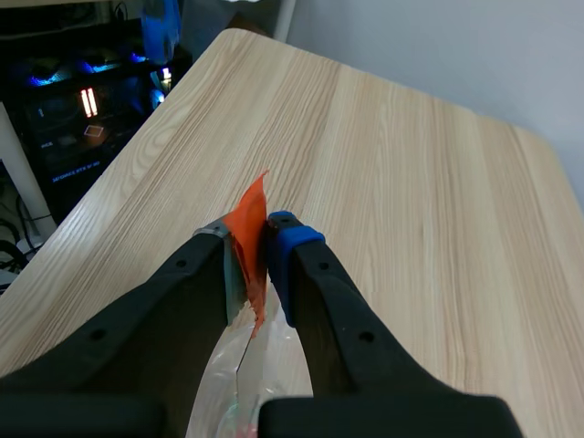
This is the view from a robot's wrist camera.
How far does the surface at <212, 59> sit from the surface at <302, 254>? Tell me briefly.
Best guess: 0.497 metres.
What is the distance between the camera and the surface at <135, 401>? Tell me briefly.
The camera is 0.042 metres from the surface at <135, 401>.
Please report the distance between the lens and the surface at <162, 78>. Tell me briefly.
The depth is 1.031 metres.
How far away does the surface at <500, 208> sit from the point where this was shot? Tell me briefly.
Estimated at 0.465 metres.
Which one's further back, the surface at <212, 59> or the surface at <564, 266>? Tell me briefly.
The surface at <212, 59> sits farther back.
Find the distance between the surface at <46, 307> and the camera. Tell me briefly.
That's 0.266 metres.
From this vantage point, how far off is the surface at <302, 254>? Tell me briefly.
0.096 metres, roughly.
